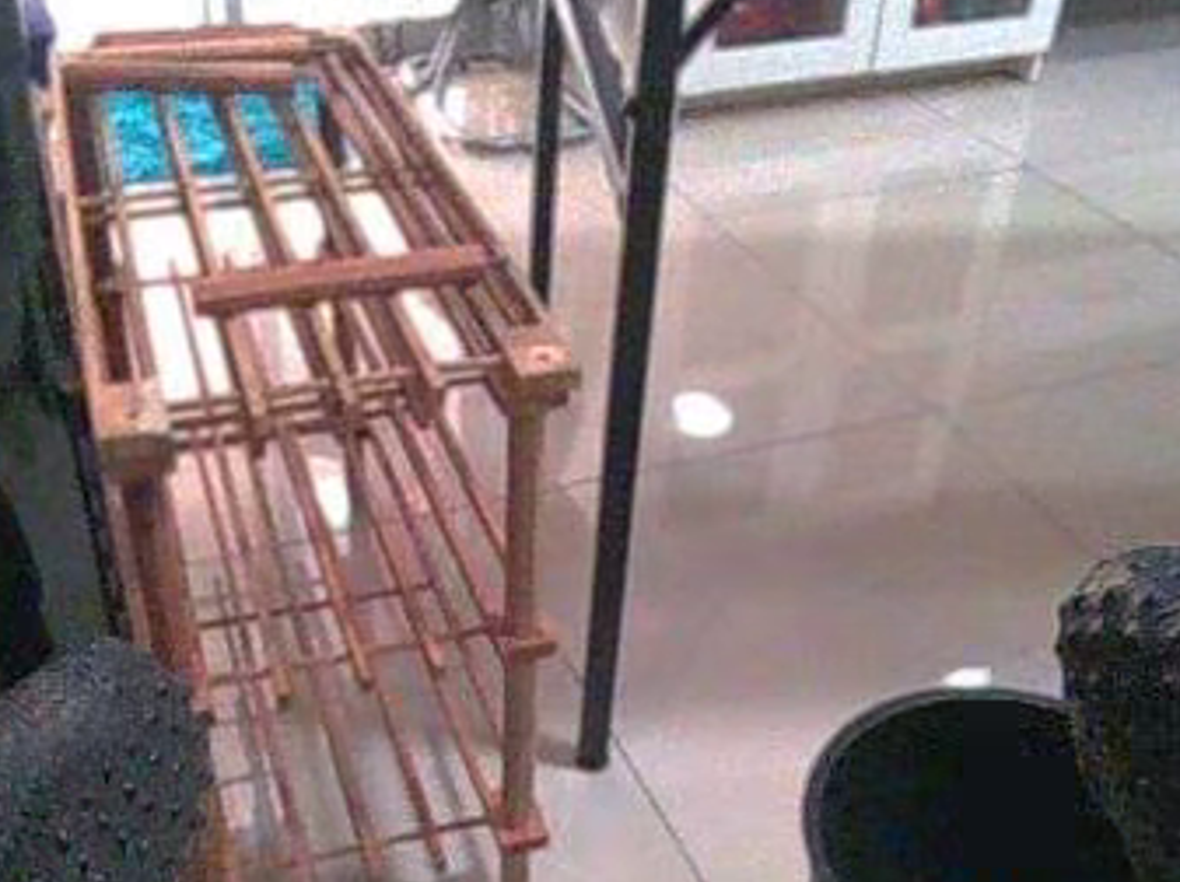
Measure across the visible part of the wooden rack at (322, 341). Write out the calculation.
Physical size ≈ 60.7 cm
Opposite edges: (264, 28), (416, 847)
Size in the image = √((416 - 264)² + (847 - 28)²) = 833 px
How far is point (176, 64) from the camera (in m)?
1.00
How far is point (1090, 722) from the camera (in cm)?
10.5
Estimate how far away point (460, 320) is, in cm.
79.2
